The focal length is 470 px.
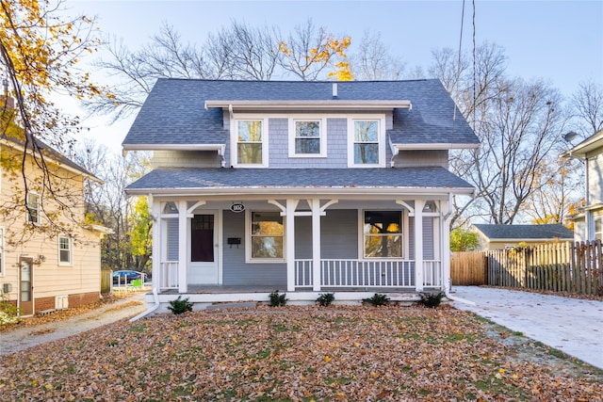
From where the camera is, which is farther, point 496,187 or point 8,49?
point 496,187

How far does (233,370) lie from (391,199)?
642 centimetres

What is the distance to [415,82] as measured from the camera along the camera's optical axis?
52.4ft

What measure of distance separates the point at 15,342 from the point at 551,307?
12199 mm

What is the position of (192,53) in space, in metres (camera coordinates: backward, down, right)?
(-26.25, -8.29, -6.10)

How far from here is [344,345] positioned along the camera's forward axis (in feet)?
22.6

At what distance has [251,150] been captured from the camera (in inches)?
523

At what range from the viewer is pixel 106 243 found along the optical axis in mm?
40406

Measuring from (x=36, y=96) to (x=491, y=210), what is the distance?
32.3 m

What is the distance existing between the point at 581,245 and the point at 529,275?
2983mm

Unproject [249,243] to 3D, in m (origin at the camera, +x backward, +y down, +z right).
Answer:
(-13.00, 1.18, -1.45)

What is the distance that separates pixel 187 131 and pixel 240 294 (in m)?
5.09

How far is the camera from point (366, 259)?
41.6 ft

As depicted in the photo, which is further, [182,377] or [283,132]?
[283,132]

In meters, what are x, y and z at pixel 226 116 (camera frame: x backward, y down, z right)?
(-13.42, -2.43, -2.15)

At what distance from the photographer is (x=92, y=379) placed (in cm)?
614

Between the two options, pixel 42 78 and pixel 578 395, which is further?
pixel 42 78

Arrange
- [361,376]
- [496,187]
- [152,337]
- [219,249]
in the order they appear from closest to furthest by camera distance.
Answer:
[361,376] → [152,337] → [219,249] → [496,187]

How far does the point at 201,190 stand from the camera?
11.0 meters

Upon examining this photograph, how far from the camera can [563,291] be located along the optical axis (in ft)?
44.7

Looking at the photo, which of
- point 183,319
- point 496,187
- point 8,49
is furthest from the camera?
point 496,187

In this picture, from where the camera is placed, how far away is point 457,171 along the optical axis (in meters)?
28.4

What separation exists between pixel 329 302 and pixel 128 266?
120ft
